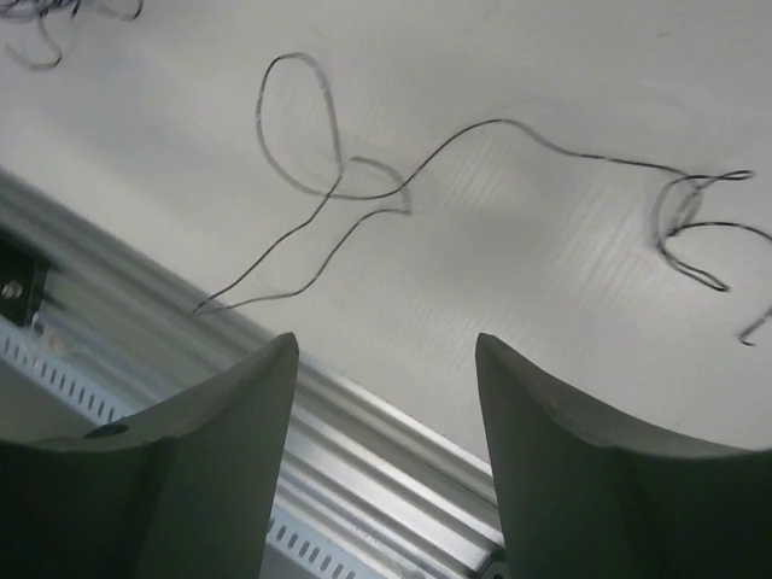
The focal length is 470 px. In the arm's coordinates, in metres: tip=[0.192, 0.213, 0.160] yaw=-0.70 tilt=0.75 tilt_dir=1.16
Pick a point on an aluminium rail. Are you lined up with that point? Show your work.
Aluminium rail: pixel (363, 448)
Going straight down, the gripper lands at: (448, 284)
Offset right in the image ≈ -0.060 m
Offset up in the image ≈ -0.120 m
Image right, in the arm's axes = (cos(yaw), sin(yaw)) = (cos(-0.70), sin(-0.70)) = (0.765, -0.644)
Image up, in the arm's axes = (-sin(yaw), cos(yaw)) = (0.644, 0.765)
Move = offset right × image right + offset up × image up = -0.060 × (0.765, -0.644) + (-0.120) × (0.644, 0.765) = (-0.123, -0.053) m
Target = tip + move = (0.192, 0.213) + (-0.123, -0.053) = (0.069, 0.160) m
Distance to move = √((-0.123)² + (-0.053)²) = 0.134 m
Lined up (within 0.02 m)? 0.134 ≥ 0.02, so no
